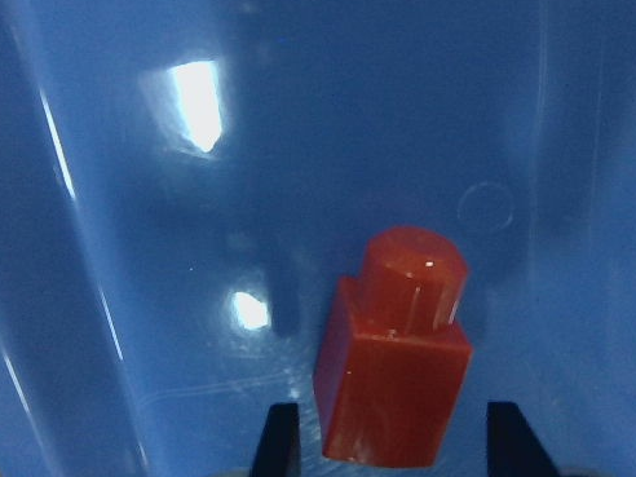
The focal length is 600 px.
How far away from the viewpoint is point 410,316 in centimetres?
14.5

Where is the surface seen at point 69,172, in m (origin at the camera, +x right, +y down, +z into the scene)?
(-0.061, -0.016, 0.149)

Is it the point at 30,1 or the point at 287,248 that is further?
the point at 287,248

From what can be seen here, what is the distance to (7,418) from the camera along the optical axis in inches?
5.69

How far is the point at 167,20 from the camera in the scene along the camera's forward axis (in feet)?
0.452

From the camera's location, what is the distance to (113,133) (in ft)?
0.482

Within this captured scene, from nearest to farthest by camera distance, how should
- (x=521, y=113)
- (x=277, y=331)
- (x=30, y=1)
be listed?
(x=30, y=1)
(x=521, y=113)
(x=277, y=331)

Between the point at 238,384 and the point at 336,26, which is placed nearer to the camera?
the point at 336,26

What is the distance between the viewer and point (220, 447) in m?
0.138

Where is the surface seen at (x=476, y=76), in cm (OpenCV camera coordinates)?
(4.0, -4.1, 14.9)

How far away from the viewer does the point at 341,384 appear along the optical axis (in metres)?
0.147

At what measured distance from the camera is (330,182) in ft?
0.517

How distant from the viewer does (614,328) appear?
0.608 ft

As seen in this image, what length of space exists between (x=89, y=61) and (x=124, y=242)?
46 mm

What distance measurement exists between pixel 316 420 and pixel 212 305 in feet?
0.168

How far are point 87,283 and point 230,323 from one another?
0.039m

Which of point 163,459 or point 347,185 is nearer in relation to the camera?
point 347,185

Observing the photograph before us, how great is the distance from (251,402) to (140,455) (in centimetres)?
3.6

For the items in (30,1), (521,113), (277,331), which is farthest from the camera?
(277,331)

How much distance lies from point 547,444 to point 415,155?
115mm

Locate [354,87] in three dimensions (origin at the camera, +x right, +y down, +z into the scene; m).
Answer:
(0.009, -0.038, 0.148)

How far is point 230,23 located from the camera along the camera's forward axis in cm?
13.9

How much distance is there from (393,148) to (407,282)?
36mm
